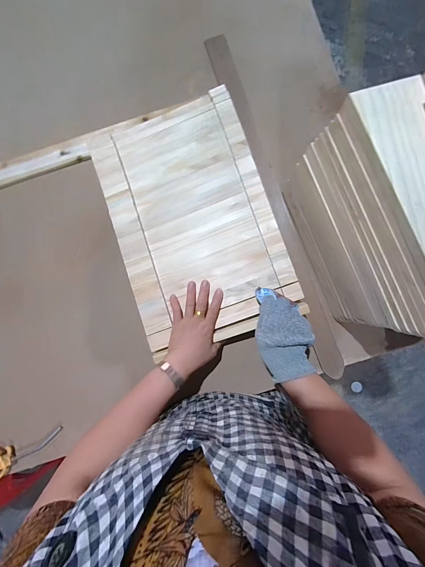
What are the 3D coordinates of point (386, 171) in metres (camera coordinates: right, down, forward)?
(0.187, -0.120, 0.281)

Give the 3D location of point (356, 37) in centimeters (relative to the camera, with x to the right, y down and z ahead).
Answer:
(75.1, -127.9, 136.3)

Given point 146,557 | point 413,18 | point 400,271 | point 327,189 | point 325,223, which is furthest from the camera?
point 413,18

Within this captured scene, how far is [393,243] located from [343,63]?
157.2 centimetres

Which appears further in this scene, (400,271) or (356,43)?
(356,43)

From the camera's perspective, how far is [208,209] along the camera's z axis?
1.711ft

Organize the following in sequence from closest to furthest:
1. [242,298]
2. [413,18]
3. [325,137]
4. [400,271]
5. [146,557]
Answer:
[146,557] < [400,271] < [325,137] < [242,298] < [413,18]

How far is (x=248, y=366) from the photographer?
1.806ft

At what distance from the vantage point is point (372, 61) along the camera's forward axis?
1372mm

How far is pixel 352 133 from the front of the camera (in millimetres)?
307

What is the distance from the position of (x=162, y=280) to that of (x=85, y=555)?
386mm

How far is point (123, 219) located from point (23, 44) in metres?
0.713

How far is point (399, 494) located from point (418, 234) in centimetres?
27.6

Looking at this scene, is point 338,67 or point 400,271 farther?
point 338,67

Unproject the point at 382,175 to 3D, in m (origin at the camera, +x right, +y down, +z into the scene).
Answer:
(0.187, -0.119, 0.288)

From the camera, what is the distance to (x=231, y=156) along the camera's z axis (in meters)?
0.510

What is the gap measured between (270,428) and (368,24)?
2.013 m

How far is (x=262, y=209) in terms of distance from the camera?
0.494 m

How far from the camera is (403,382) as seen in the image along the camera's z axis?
1291 mm

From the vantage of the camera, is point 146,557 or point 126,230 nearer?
point 146,557

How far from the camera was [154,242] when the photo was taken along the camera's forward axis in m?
0.520

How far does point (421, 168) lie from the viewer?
27.8 cm

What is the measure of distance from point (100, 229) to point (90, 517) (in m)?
0.484
